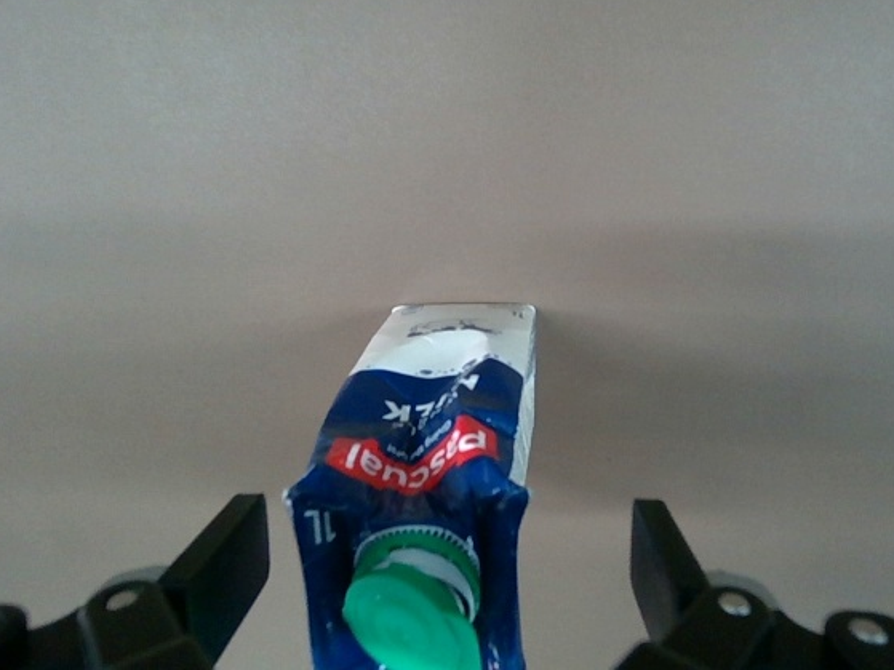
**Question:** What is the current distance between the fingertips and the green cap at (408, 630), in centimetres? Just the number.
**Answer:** 3.2

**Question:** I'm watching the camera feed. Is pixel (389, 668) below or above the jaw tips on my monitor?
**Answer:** below

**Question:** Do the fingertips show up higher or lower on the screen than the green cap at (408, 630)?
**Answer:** higher

